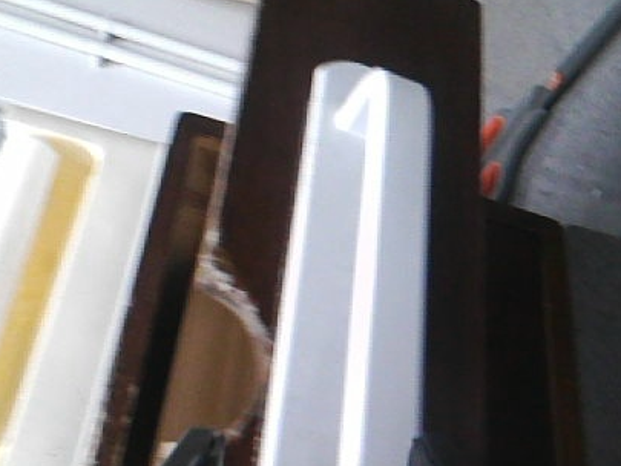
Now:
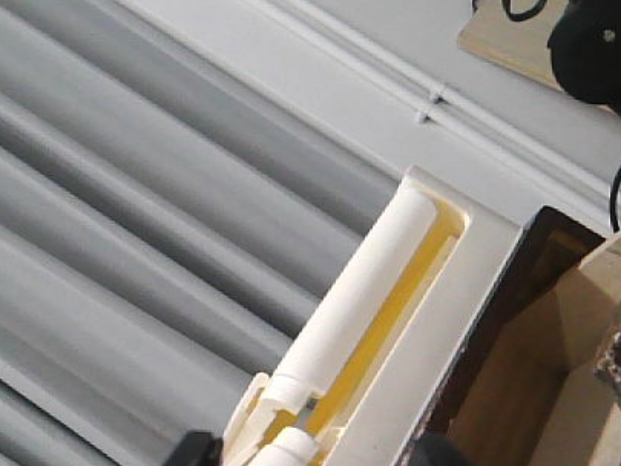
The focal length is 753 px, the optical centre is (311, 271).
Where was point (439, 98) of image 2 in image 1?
[110, 36]
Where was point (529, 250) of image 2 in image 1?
[177, 166]
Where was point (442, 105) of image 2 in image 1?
[117, 42]
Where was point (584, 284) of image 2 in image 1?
hidden
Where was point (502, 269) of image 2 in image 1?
[153, 196]
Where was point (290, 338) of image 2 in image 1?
hidden
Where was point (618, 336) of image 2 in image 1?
[214, 236]
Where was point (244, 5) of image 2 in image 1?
out of view
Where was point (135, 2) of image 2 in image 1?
out of view
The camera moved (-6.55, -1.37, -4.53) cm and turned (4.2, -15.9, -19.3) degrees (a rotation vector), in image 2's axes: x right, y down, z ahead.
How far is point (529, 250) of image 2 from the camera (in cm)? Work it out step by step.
Match in image 1: (177, 166)
Lens distortion: small
Without the rotation = (177, 166) rotated by (-4.2, 15.9, 19.3) degrees = (417, 219)
Disparity in x = 417 − 529 = -112 px
Pixels from centre = 417 − 311 = 106 px
Depth = (focal length × move right − pixels from centre × move ahead) / disparity = (753 × (-6.55) − 106 × (-4.53)) / (-112) = (-4932.15 − (-480.18)) / (-112) = -4451.97 / (-112) = 39.7 cm
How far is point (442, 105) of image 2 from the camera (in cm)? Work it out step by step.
Match in image 1: (117, 42)
Lens distortion: small
Without the rotation = (117, 42) rotated by (-4.2, 15.9, 19.3) degrees = (402, 89)
Disparity in x = 402 − 442 = -40 px
Pixels from centre = 402 − 311 = 91 px
Depth = (focal length × move right − pixels from centre × move ahead) / disparity = (753 × (-6.55) − 91 × (-4.53)) / (-40) = (-4932.15 − (-412.23)) / (-40) = -4519.92 / (-40) = 113.0 cm
